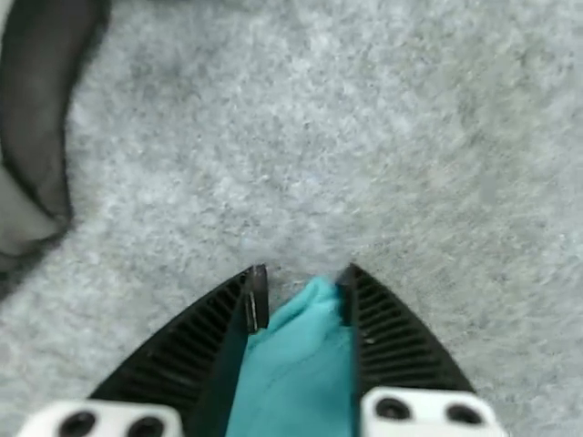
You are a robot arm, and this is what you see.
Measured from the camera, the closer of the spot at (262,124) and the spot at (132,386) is the spot at (132,386).
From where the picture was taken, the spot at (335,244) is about 14 centimetres away.
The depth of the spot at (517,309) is 15 centimetres.
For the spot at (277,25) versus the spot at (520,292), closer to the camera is the spot at (277,25).
